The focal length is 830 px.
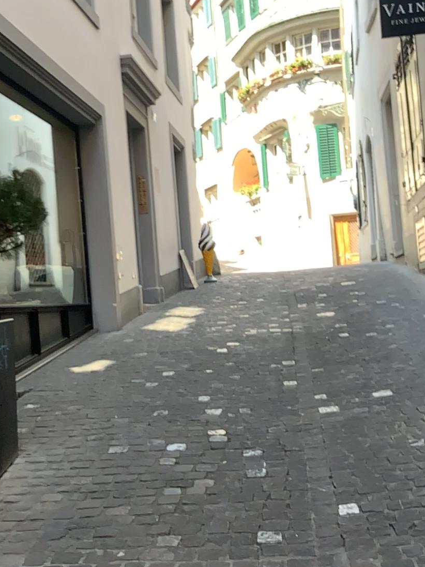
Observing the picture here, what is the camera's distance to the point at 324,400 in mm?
4859

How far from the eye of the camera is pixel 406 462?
12.1 feet

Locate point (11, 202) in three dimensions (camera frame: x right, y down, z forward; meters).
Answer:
(-0.95, -0.38, 3.95)

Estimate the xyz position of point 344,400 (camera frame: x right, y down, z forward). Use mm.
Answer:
(763, 675, 4811)

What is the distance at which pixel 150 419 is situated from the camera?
4.75 m

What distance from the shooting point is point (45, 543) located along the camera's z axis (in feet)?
10.3

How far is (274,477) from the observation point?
12.1 feet

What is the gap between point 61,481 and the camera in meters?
3.83

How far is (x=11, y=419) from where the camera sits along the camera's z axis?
13.5 ft

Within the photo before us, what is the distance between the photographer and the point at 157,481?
3.74 metres

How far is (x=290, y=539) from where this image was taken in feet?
9.94
